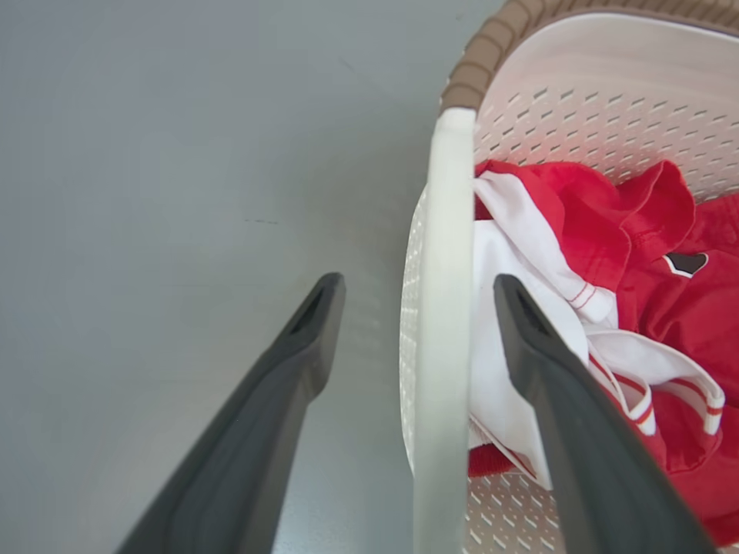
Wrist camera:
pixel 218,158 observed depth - 21.4 cm
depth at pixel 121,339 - 20.1 cm
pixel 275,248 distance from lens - 21.5 cm
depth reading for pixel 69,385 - 19.6 cm
